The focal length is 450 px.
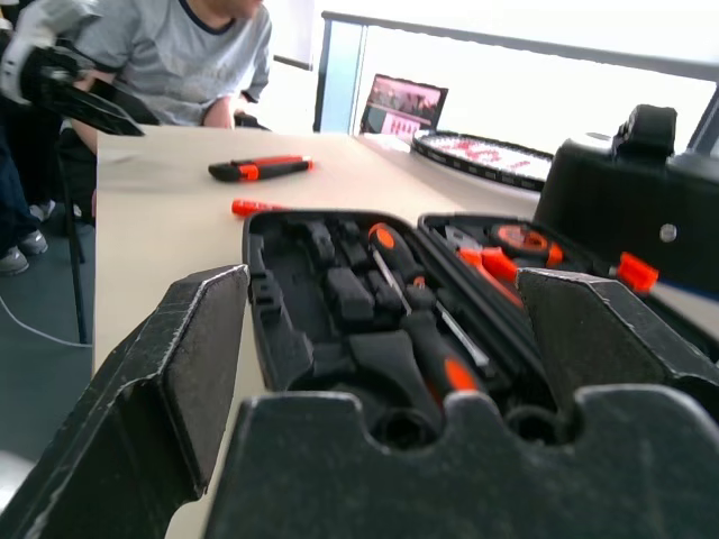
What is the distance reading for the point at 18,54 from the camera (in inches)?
16.74

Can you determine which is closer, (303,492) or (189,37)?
(303,492)

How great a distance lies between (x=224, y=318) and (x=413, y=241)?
278 millimetres

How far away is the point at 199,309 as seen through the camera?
0.07 metres

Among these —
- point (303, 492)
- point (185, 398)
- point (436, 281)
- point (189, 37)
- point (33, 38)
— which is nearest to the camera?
point (303, 492)

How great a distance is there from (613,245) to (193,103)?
994mm

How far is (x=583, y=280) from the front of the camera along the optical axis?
79 mm

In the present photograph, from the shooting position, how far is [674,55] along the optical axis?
61.8cm

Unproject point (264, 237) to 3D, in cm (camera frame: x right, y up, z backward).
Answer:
(-6.8, 2.3, -33.9)

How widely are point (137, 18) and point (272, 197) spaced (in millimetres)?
759

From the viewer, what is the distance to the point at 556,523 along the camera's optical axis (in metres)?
0.04

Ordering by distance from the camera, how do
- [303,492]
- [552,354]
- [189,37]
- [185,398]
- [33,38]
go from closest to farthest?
[303,492], [185,398], [552,354], [33,38], [189,37]

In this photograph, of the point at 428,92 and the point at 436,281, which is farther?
the point at 428,92

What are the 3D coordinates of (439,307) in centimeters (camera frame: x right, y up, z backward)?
(5.4, -2.5, -27.5)

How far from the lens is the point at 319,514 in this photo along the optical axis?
1.61 inches

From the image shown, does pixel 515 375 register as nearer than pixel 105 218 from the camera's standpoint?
Yes

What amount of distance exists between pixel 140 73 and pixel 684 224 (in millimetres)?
1050

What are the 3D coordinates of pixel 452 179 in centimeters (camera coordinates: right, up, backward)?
(13.9, 12.5, -62.0)

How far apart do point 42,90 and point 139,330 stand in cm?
49.5

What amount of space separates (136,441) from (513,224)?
0.40 meters

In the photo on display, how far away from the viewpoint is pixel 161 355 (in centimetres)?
6.0

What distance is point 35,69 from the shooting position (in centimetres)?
42.6

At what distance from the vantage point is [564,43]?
0.74 metres
